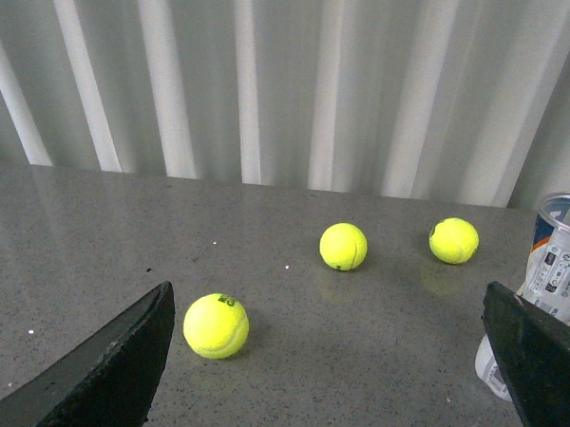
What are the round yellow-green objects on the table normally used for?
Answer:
They are normally hit back and forth with rackets in a game of tennis.
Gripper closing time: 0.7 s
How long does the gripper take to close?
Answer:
0.7 s
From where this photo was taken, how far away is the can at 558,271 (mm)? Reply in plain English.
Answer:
The depth is 288 millimetres.
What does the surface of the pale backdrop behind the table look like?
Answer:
Soft vertical folds
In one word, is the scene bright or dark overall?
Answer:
Bright
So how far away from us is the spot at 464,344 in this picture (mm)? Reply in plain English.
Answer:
435 millimetres or so.
